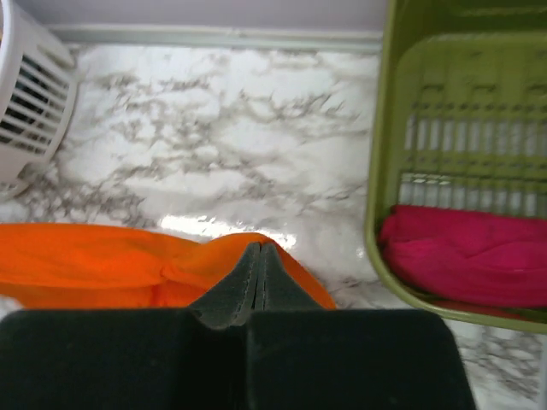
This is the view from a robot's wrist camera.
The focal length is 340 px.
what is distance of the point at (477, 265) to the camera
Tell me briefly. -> 35.6 cm from the camera.
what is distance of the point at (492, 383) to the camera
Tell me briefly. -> 40.3 cm from the camera.
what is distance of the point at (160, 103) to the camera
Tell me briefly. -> 59.2 cm from the camera.
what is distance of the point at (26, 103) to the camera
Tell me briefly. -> 54.8 cm from the camera.
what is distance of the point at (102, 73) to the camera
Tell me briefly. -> 63.6 cm from the camera.
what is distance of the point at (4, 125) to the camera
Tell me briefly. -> 51.8 cm from the camera.
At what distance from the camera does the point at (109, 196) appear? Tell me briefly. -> Estimated at 58.5 cm.
